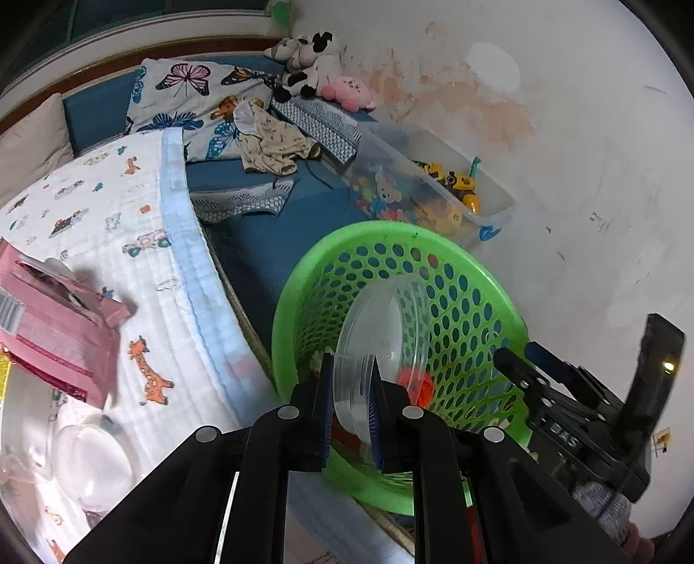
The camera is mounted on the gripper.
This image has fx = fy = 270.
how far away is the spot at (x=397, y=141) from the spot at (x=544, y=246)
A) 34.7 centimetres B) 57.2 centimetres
B
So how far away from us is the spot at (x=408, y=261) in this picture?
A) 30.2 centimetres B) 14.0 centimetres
A
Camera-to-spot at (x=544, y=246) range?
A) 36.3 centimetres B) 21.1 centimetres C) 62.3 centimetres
C
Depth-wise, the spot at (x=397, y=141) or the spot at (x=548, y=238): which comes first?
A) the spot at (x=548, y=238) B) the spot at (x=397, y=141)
A
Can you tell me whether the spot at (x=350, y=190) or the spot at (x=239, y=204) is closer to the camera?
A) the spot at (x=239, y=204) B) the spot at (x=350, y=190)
A
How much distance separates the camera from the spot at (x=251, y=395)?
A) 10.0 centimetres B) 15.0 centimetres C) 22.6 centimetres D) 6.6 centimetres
B
